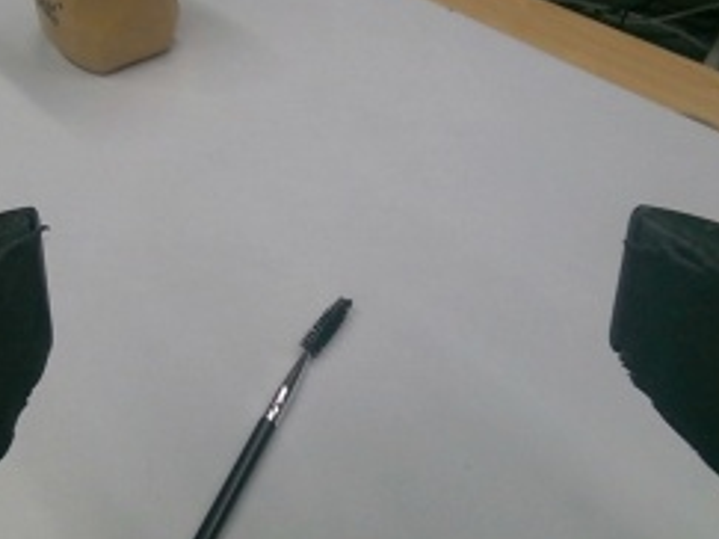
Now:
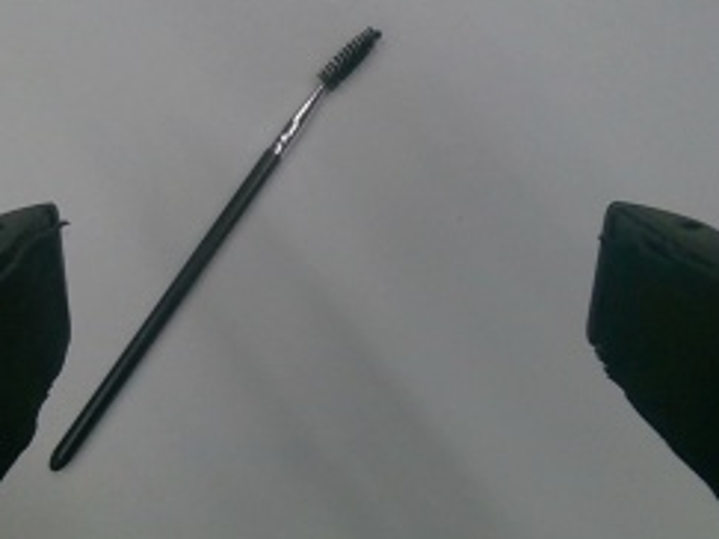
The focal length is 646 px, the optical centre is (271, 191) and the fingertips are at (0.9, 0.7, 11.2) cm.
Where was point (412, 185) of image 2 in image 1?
[413, 438]
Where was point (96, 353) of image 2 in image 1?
out of view
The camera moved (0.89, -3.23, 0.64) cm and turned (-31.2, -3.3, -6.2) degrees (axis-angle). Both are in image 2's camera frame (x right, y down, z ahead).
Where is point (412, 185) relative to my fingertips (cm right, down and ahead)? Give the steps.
In image 1: (413, 438)
Lens distortion: small
Without the rotation = (413, 438) rotated by (31.2, 3.3, 6.2) degrees = (436, 91)
Shift in y = 91 - 185 = -94 px
Pixels from centre = 91 - 191 = -100 px
Depth = (focal length * move down - pixels from centre * move ahead) / shift = (646 * (-3.23) - (-100) * 0.64) / (-94) = (-2086.58 - (-64)) / (-94) = -2022.58 / (-94) = 21.5 cm
Right of the camera = (x - centre x) * depth / focal length = (412 - 271) * 21.5 / 646 = 4.7 cm
Down from the camera = (y - centre y) * depth / focal length = (185 - 191) * 21.5 / 646 = -0.2 cm
From the fingertips = (right, down, depth) - fingertips = (4.7, -0.2, 21.5) - (0.9, 0.7, 11.2) = (3.8, -0.9, 10.3) cm
Would closing now pinch that exact spot? no
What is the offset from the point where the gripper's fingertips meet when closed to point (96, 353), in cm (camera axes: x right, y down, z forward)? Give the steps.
In image 1: out of view, so can't triangulate
Depth: about 19.7 cm
Right of the camera = (x - centre x) * depth / focal length = (96 - 271) * 19.7 / 646 = -5.3 cm
Down from the camera = (y - centre y) * depth / focal length = (353 - 191) * 19.7 / 646 = 4.9 cm
From the fingertips = (right, down, depth) - fingertips = (-5.3, 4.9, 19.7) - (0.9, 0.7, 11.2) = (-6.2, 4.2, 8.5) cm
Would closing now pinch that exact spot? no
